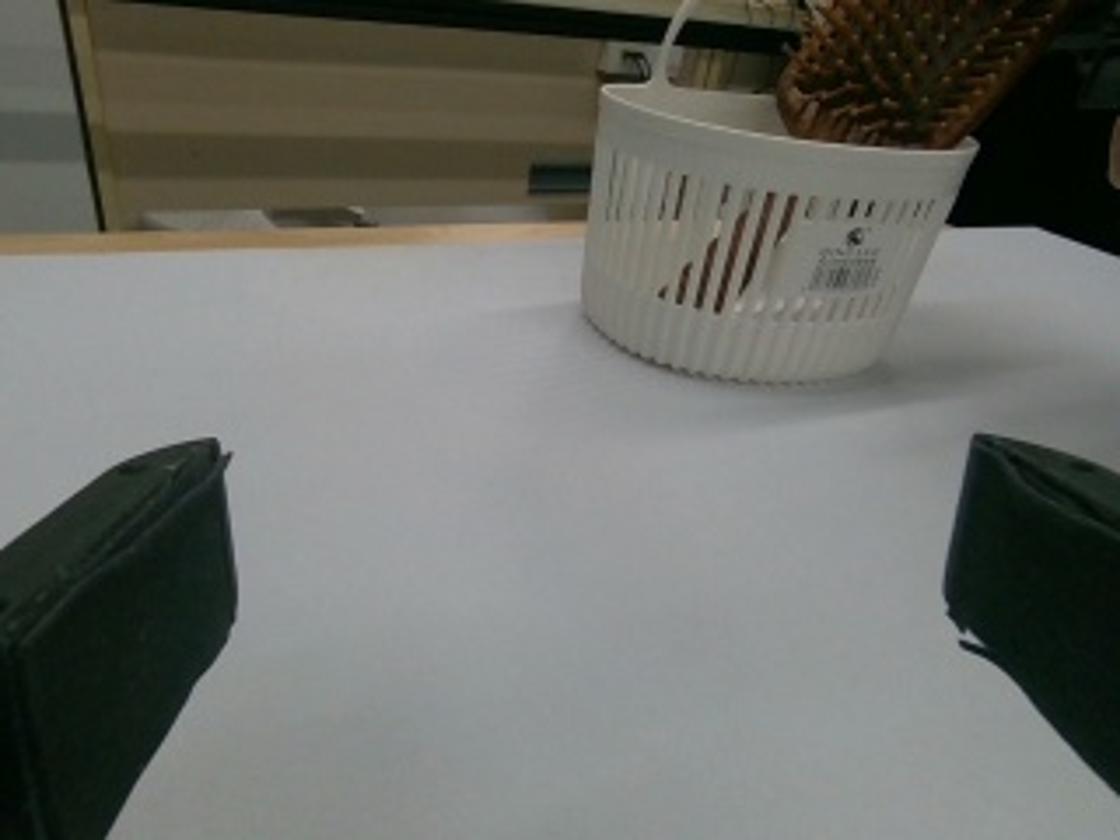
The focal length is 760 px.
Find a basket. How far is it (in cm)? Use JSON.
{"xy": [761, 232], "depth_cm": 28.4}
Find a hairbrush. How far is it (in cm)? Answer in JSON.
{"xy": [901, 71], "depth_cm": 30.5}
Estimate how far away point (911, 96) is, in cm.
30.7
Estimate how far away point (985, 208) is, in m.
1.082
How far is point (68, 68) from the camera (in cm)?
115.2
